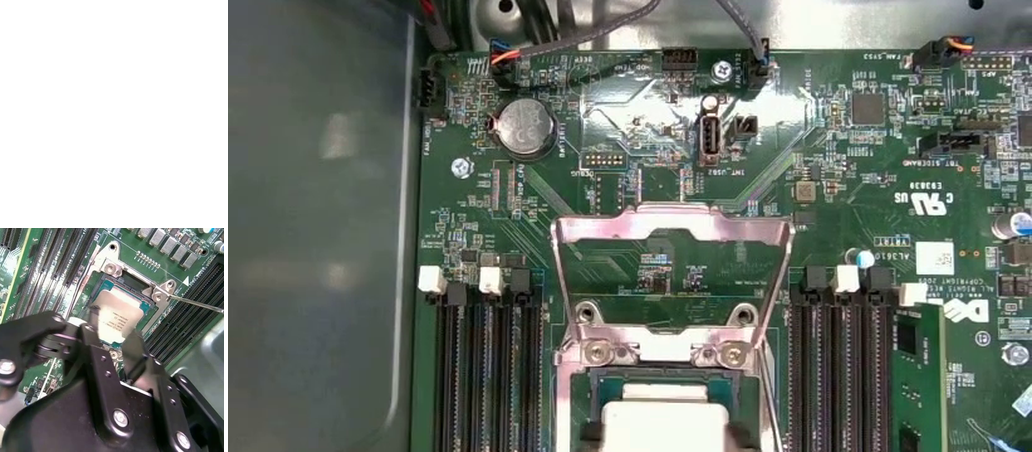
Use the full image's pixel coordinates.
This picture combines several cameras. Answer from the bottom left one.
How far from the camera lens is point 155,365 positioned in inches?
4.59

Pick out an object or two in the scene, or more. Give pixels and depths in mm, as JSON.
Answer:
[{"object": "cpu", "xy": [117, 316], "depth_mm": 160}]

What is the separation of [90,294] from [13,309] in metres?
0.065

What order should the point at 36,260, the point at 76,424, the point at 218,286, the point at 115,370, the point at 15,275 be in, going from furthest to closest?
the point at 218,286 > the point at 36,260 > the point at 15,275 > the point at 115,370 > the point at 76,424

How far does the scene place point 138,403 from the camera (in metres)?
0.087

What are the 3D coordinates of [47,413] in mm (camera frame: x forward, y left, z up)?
(60, 21, -24)

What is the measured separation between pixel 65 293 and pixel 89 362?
85 mm

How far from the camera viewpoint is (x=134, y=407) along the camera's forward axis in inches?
3.24

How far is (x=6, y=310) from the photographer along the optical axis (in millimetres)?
127

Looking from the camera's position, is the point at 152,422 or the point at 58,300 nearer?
the point at 152,422

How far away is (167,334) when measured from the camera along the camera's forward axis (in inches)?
7.01

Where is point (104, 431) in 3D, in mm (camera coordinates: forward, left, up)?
(61, 2, -31)

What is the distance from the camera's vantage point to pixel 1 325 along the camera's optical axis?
7.9cm

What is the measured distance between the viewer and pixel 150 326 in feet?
0.574

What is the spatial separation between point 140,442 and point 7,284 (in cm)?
14.8

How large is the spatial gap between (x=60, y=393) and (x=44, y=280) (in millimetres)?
105

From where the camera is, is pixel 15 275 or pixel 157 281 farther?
pixel 157 281

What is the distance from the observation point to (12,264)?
0.137m
